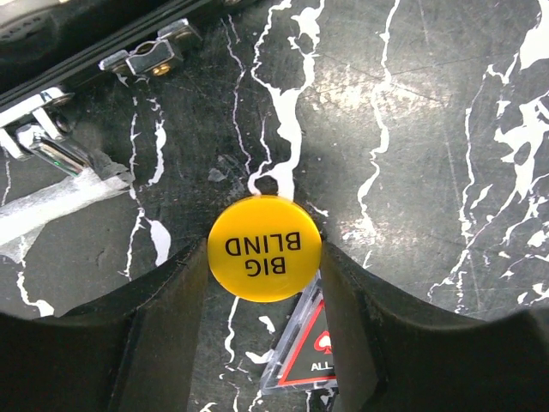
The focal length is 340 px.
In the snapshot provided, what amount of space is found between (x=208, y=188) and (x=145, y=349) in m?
0.079

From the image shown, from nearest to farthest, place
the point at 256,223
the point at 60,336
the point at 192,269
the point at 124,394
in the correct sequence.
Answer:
the point at 60,336 → the point at 124,394 → the point at 192,269 → the point at 256,223

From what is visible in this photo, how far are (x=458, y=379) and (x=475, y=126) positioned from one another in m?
0.117

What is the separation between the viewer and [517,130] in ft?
0.440

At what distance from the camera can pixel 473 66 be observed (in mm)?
127

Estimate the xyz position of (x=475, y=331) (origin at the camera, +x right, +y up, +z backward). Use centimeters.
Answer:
(2.7, -1.6, -4.3)

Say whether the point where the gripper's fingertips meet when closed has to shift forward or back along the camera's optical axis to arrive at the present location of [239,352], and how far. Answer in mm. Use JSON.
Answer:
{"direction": "forward", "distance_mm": 21}

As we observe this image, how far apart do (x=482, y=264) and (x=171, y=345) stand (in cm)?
14.0

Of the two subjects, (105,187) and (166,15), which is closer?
(166,15)

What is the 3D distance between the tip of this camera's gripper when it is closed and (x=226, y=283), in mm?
23

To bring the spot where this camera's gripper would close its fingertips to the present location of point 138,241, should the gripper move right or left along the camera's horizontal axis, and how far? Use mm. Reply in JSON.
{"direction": "left", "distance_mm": 56}

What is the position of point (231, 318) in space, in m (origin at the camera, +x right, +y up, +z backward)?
(-0.018, -0.054, -0.164)

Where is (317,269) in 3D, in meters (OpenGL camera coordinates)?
(0.022, -0.027, -0.148)

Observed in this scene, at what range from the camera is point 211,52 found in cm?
12.6

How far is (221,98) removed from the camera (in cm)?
13.1

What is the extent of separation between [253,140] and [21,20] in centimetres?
7.9

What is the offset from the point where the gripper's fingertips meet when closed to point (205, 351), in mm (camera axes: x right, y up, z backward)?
(-30, -54, -21)

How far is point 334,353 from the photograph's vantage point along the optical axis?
0.387ft

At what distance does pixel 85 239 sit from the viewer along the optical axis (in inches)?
5.92

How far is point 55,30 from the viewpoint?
0.086m

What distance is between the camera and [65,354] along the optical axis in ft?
0.161

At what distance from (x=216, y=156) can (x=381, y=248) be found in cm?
8.3

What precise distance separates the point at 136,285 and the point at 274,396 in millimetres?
124

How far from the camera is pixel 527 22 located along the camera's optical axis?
0.122m

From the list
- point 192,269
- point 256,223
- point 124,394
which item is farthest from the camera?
point 256,223

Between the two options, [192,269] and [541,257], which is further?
[541,257]

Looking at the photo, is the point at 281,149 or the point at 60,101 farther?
the point at 281,149
